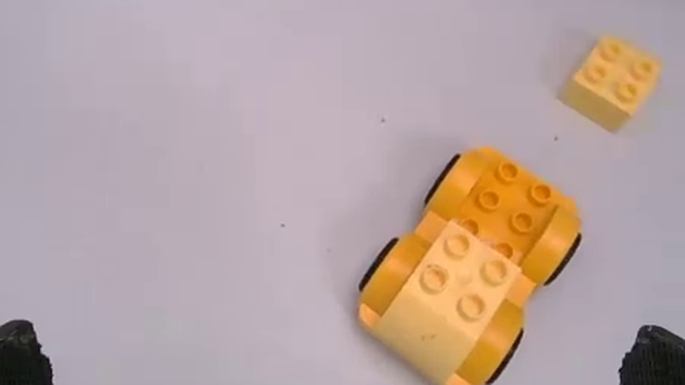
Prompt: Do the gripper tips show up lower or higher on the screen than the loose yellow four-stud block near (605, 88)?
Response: In the 2D image, the gripper tips appear lower than the loose yellow four-stud block near (605, 88).

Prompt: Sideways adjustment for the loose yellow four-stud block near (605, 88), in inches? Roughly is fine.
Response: Just about 5 inches to the right.

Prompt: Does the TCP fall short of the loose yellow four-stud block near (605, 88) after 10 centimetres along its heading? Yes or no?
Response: Yes

